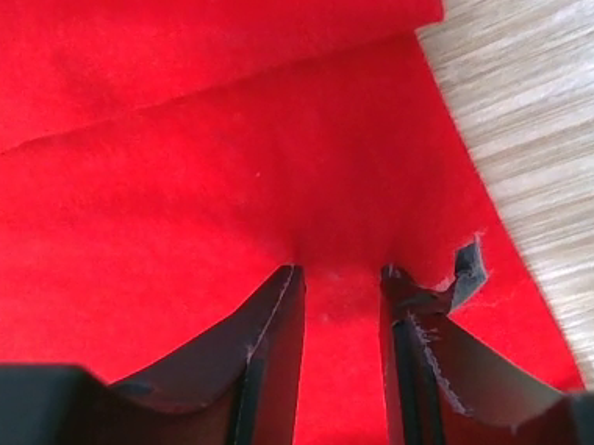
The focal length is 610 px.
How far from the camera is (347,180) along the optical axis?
0.460 ft

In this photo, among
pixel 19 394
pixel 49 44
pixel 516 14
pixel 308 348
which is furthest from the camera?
pixel 308 348

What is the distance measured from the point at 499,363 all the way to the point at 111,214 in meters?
0.107

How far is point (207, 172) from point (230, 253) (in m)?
0.023

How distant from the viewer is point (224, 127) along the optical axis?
0.468ft

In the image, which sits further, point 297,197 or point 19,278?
point 19,278

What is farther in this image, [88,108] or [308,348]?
[308,348]

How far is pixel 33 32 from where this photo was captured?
13.7 centimetres

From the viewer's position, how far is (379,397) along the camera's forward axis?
0.171 meters

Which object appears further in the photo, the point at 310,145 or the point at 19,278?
the point at 19,278

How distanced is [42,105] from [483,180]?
10.2 centimetres

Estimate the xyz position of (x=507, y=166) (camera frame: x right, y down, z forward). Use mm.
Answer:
(46, -12, 130)

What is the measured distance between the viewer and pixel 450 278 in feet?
0.479

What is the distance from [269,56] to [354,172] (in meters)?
0.032

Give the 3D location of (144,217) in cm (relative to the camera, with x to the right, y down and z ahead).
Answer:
(-3.8, -0.1, 15.9)

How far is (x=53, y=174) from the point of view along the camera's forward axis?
0.159 metres

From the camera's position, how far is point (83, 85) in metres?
0.141

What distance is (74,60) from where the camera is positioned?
138mm

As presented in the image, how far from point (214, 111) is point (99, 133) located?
0.030 meters

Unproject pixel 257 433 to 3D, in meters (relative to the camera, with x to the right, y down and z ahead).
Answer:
(-0.005, 0.028, 0.082)

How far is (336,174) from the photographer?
0.140 metres

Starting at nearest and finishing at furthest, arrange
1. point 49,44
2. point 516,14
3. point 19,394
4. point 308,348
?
1. point 19,394
2. point 516,14
3. point 49,44
4. point 308,348
